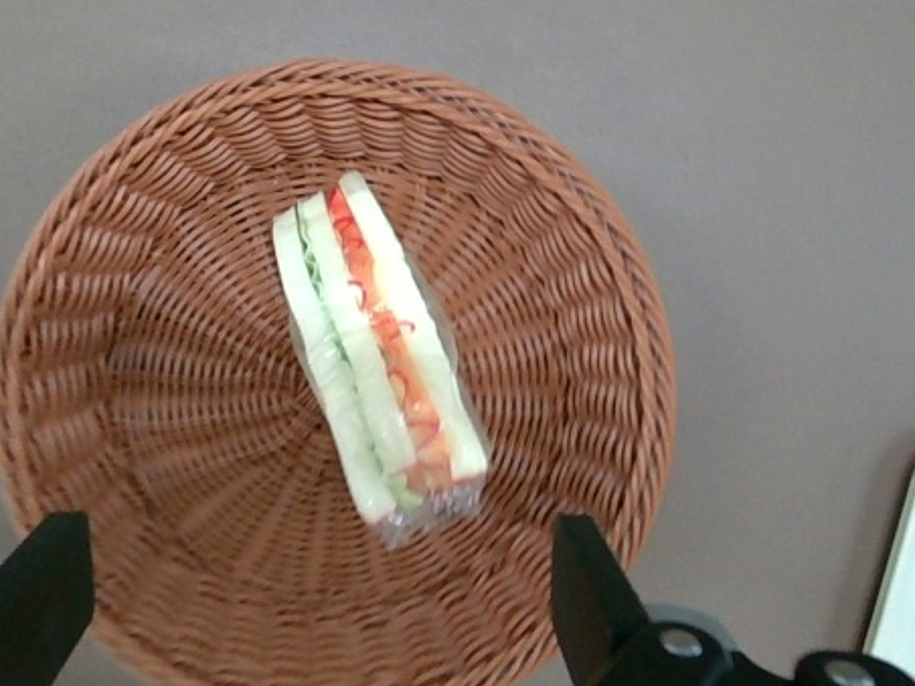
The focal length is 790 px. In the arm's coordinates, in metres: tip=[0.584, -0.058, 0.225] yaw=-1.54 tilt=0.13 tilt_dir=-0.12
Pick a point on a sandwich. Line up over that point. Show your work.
Sandwich: pixel (377, 357)
Going straight down, the gripper lands at: (343, 417)
Error right in the picture ≈ 0.012 m
Error up in the picture ≈ 0.019 m
Picture right, in the arm's axes = (cos(yaw), sin(yaw)) = (cos(-1.54), sin(-1.54)) = (0.031, -1.000)
Picture up, in the arm's axes = (-sin(yaw), cos(yaw)) = (1.000, 0.031)
Move = error right · picture right + error up · picture up = 0.012 · (0.031, -1.000) + 0.019 · (1.000, 0.031) = (0.019, -0.011) m
Goal = tip + move = (0.584, -0.058) + (0.019, -0.011) = (0.603, -0.069) m
Length of the move = √(0.019² + (-0.011)²) = 0.022 m
Lined up before the move (within 0.02 m)? 0.022 ≥ 0.02, so no
